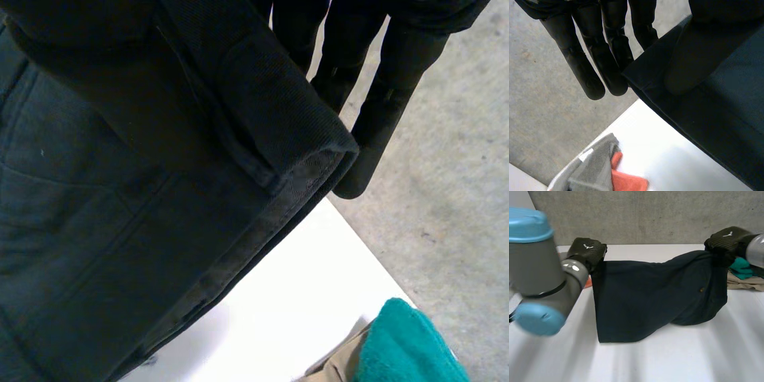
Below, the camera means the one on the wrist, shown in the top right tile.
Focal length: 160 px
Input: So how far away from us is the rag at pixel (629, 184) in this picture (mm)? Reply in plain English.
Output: 339 millimeters.
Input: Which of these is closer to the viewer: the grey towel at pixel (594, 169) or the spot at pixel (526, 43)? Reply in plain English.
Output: Going with the grey towel at pixel (594, 169).
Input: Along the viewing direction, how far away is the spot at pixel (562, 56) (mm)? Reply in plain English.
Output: Close to 579 millimeters.
